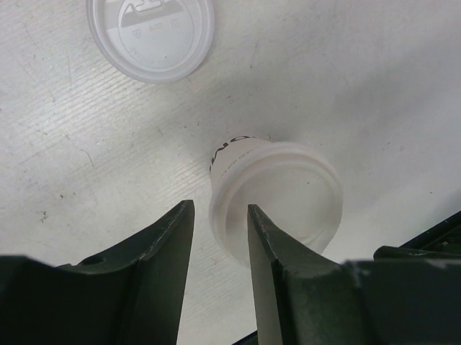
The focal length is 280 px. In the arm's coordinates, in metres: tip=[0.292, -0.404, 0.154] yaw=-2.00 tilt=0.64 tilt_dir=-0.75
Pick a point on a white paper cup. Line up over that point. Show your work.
White paper cup: pixel (284, 177)
Where the gripper would land: (213, 195)
Gap right in the picture ≈ 0.041 m
Gap up in the picture ≈ 0.011 m
Picture right, in the arm's axes = (cos(yaw), sin(yaw)) = (cos(-2.00), sin(-2.00)) = (-0.416, -0.909)
Picture up, in the arm's axes = (-sin(yaw), cos(yaw)) = (0.909, -0.416)
Move = gap right × picture right + gap up × picture up = 0.041 × (-0.416, -0.909) + 0.011 × (0.909, -0.416) = (-0.007, -0.042) m
Target = tip + move = (0.292, -0.404) + (-0.007, -0.042) = (0.285, -0.446) m
Length of the move = √((-0.007)² + (-0.042)²) = 0.043 m
Lined up to begin with (within 0.02 m)? 0.043 ≥ 0.02, so no
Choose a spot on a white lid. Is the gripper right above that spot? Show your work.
White lid: pixel (155, 41)
Where the gripper would land: (213, 195)
Gap right in the picture ≈ -0.030 m
Gap up in the picture ≈ 0.099 m
Picture right, in the arm's axes = (cos(yaw), sin(yaw)) = (cos(-2.00), sin(-2.00)) = (-0.416, -0.909)
Picture up, in the arm's axes = (-sin(yaw), cos(yaw)) = (0.909, -0.416)
Move = gap right × picture right + gap up × picture up = -0.030 × (-0.416, -0.909) + 0.099 × (0.909, -0.416) = (0.102, -0.014) m
Target = tip + move = (0.292, -0.404) + (0.102, -0.014) = (0.394, -0.418) m
Length of the move = √(0.102² + (-0.014)²) = 0.103 m
Lined up (within 0.02 m)? 0.103 ≥ 0.02, so no
